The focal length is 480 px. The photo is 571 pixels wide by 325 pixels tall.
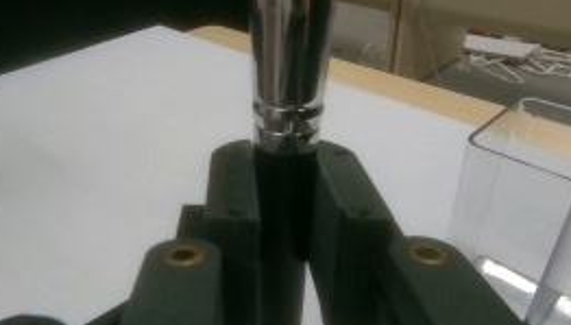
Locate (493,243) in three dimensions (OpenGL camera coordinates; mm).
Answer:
(87, -34, -212)

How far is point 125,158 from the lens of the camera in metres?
0.371

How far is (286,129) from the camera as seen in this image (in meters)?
0.070

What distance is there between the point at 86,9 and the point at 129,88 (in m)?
0.556

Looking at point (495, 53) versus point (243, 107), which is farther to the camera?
point (495, 53)

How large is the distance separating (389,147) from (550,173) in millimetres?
206

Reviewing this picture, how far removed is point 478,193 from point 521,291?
0.046m

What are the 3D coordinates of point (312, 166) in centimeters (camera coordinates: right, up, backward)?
(0.4, -0.1, -7.7)

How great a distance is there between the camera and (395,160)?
36.9cm

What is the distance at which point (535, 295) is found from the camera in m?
0.208

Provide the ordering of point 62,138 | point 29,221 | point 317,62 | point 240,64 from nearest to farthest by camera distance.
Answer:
point 317,62 → point 29,221 → point 62,138 → point 240,64

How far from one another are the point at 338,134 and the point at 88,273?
0.742ft

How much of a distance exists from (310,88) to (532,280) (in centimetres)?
17.9

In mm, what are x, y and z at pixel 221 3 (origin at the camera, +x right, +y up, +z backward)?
(-182, 446, -1303)

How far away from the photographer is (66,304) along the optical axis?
0.249 m

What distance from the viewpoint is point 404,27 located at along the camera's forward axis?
67.72 inches

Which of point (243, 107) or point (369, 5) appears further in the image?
point (369, 5)

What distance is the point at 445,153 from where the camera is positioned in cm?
37.7

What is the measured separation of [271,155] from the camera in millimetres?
73

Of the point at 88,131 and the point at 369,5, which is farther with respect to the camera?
the point at 369,5

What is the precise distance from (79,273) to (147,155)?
0.416 feet

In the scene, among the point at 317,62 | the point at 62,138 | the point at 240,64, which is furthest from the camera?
the point at 240,64

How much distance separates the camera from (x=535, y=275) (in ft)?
0.669
